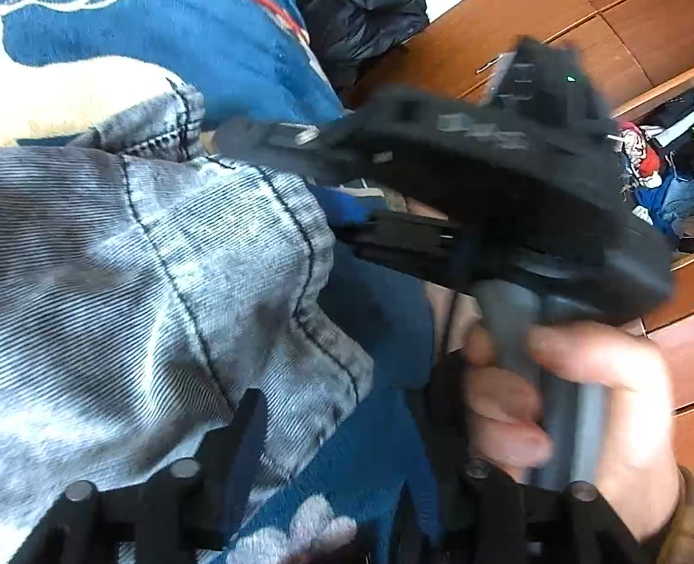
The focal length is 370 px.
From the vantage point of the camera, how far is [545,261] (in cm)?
10.5

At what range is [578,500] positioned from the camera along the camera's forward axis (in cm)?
6.2

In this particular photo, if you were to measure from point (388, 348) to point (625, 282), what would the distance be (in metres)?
0.177

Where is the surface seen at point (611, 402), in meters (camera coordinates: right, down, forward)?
(0.097, 0.042, 0.104)

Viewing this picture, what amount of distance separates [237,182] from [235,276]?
0.128 ft

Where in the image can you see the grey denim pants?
[84, 274]

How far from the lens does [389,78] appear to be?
129.8cm

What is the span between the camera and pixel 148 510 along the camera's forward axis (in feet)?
0.185

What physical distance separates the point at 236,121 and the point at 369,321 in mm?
155

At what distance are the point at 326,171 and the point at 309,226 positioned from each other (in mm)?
34

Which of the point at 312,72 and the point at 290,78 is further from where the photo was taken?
the point at 312,72

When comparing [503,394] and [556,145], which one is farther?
[503,394]

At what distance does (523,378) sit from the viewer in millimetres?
118

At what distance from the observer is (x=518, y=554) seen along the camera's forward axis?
4.8 centimetres

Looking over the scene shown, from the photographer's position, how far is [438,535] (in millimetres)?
63

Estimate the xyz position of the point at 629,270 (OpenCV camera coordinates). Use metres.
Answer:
(0.084, -0.005, 0.085)

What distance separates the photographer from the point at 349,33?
0.553m

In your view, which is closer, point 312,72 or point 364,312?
point 364,312
